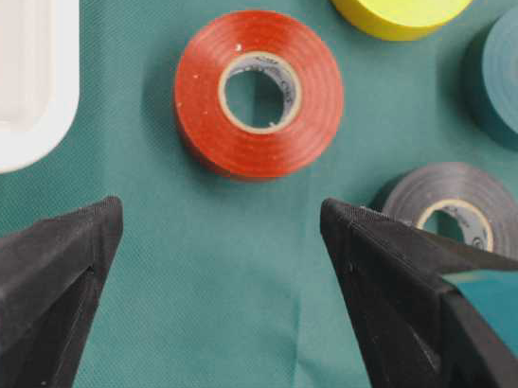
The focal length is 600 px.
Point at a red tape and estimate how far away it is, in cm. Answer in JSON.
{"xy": [264, 41], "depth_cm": 26.1}
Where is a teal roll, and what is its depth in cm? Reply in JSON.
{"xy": [491, 59], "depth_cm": 27.8}
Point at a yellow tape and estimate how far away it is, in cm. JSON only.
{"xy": [392, 8], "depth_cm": 27.2}
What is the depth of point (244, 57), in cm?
25.9
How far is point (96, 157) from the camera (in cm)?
26.3
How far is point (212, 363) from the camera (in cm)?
25.9
